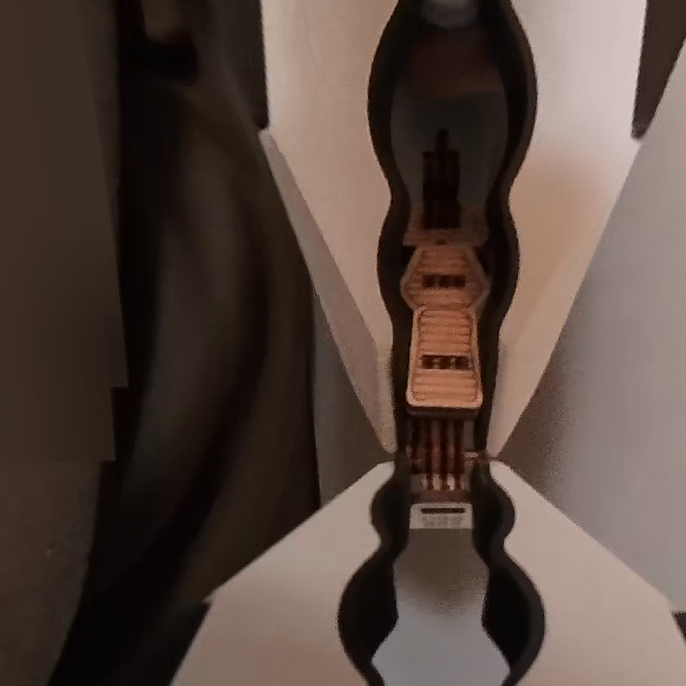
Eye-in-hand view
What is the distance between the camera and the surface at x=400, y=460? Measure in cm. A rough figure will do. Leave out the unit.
14
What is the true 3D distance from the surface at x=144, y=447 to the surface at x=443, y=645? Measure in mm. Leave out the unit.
108
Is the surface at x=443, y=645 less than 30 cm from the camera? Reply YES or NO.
YES
